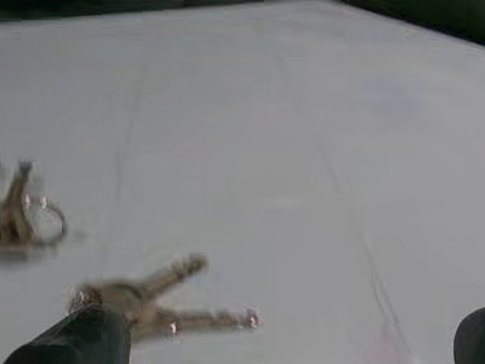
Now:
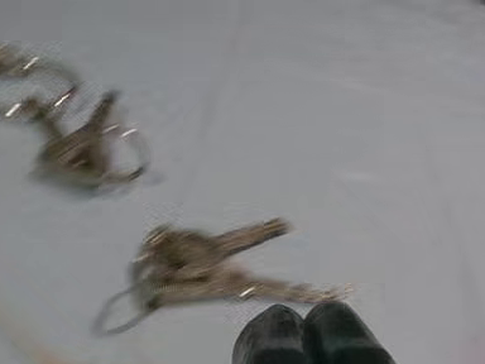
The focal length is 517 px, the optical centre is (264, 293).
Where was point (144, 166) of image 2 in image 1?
[65, 228]
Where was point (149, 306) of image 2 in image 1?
hidden
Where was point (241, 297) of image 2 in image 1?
[170, 332]
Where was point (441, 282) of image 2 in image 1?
[349, 288]
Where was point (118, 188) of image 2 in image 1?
[45, 253]
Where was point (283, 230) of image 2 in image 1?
[202, 266]
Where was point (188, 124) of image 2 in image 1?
[103, 182]
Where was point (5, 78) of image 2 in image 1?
out of view
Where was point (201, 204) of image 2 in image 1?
[123, 254]
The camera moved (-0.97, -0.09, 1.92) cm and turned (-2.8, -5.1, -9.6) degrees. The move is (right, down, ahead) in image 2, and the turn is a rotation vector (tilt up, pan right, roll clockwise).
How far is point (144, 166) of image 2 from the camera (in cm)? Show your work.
Same point in image 1: (65, 228)
Lens distortion: small
Without the rotation = (65, 228) rotated by (2.8, 5.1, 9.6) degrees = (130, 177)
Shift in x = 130 - 144 = -14 px
Pixels from centre = 130 - 264 = -134 px
Depth = (focal length · move right - pixels from centre · move ahead) / shift = (517 · (-0.97) - (-134) · 1.92) / (-14) = (-501.49 - (-257.28)) / (-14) = -244.21 / (-14) = 17.4 cm
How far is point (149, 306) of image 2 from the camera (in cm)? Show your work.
Same point in image 1: hidden, so can't triangulate
Depth ≈ 13.5 cm
